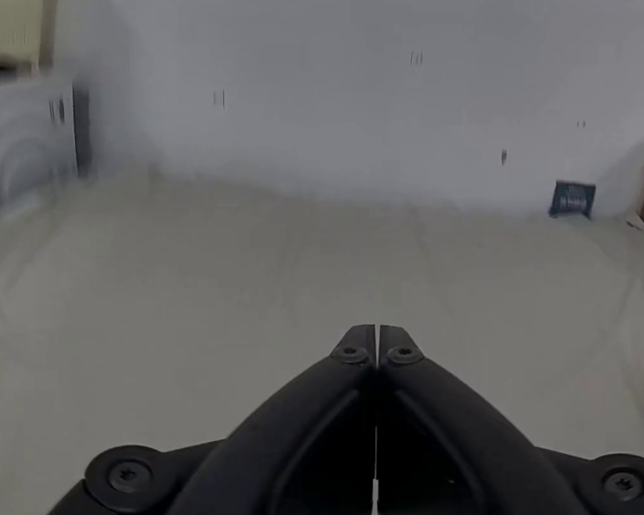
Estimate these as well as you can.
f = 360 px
The spot at pixel column 250, row 372 lies at roughly 19 inches from the camera.
Of the spot at pixel column 83, row 53 and the spot at pixel column 321, row 219, the one with the larger depth is the spot at pixel column 83, row 53.
From the viewpoint of this photo, the spot at pixel column 401, row 55 is 38 inches away.
The spot at pixel column 176, row 39 lies at roughly 41 inches from the camera.
Measured in 3D, the distance from the spot at pixel column 213, row 153 to the spot at pixel column 321, row 219 is 22 inches.
Of the spot at pixel column 213, row 153 and the spot at pixel column 362, row 18, the one with the larger depth is the spot at pixel column 213, row 153.
